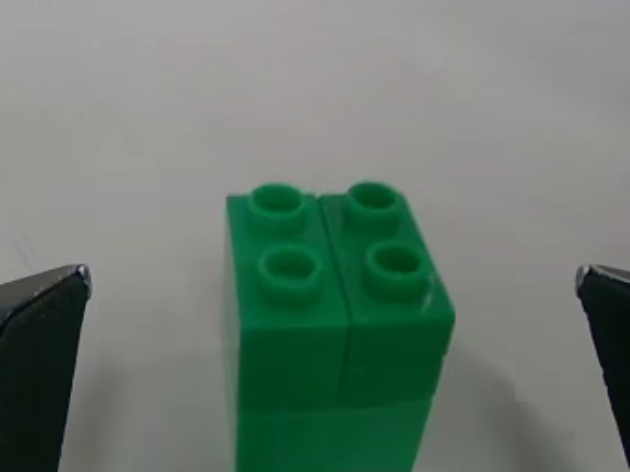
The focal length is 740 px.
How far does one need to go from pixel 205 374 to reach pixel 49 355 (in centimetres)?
5.5

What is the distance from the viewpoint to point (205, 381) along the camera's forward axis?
13.6cm

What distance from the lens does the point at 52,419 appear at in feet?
0.282

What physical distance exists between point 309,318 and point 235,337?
0.012 meters

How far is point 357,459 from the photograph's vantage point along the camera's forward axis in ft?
0.400

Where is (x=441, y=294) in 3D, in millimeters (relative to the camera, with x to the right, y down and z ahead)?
(18, 9, 108)

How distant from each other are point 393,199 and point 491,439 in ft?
0.155

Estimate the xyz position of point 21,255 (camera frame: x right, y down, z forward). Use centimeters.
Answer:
(-6.5, 0.4, 15.8)

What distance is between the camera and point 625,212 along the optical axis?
192mm

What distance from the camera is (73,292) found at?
0.097 meters

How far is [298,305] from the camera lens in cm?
10.4

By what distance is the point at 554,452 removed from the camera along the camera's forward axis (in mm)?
131

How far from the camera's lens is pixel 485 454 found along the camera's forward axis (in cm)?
12.9

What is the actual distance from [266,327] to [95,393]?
47 millimetres

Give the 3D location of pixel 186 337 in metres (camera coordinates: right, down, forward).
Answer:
(-0.025, 0.020, 0.143)

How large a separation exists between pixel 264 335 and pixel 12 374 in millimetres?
38

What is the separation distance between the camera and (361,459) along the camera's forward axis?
0.122 meters
